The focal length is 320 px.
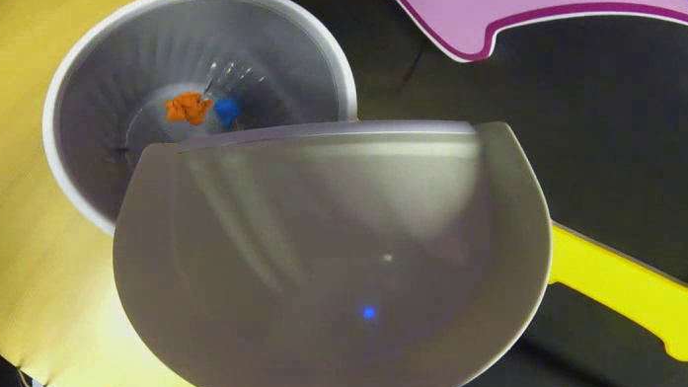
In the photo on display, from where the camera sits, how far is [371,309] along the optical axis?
0.15m

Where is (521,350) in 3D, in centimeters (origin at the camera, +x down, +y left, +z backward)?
(33.4, -36.0, -47.8)

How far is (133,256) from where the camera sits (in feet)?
0.42

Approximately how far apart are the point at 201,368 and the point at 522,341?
613mm

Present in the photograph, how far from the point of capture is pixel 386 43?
273mm

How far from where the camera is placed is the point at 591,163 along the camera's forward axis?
0.629ft

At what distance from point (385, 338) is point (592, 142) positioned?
0.701 feet

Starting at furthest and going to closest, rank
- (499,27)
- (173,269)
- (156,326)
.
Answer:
(499,27), (173,269), (156,326)

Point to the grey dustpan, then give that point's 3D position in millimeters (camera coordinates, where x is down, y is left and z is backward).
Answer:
(332,273), at (49, 6, -165)

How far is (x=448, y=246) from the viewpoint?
6.43 inches

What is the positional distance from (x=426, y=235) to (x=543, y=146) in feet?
0.51

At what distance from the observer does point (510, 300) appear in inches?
4.90

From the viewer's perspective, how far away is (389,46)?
0.27 meters

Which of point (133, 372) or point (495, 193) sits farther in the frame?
point (133, 372)

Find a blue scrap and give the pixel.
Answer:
(227, 111)

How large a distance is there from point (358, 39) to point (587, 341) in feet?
1.96

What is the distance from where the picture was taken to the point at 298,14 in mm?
234

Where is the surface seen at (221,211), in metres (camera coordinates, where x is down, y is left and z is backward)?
(0.010, 0.069, -0.169)

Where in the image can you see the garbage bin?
[114, 96]

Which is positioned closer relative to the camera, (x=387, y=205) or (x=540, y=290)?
(x=540, y=290)
